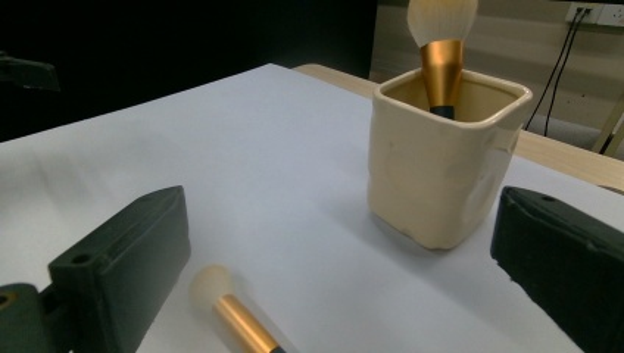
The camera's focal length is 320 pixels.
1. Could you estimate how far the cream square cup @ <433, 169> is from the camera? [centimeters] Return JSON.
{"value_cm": 19.6}
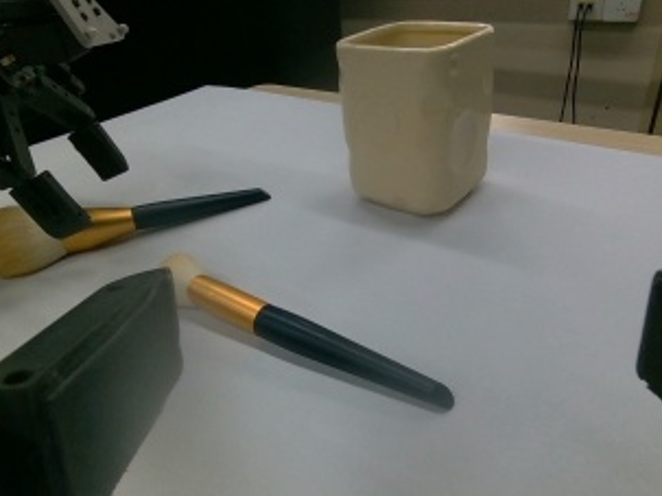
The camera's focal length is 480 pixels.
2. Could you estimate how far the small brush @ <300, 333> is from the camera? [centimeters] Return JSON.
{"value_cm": 22.2}
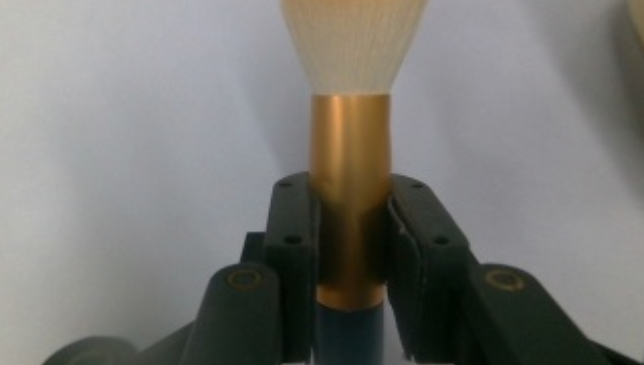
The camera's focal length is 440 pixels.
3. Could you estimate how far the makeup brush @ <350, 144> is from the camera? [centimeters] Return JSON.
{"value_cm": 7.9}
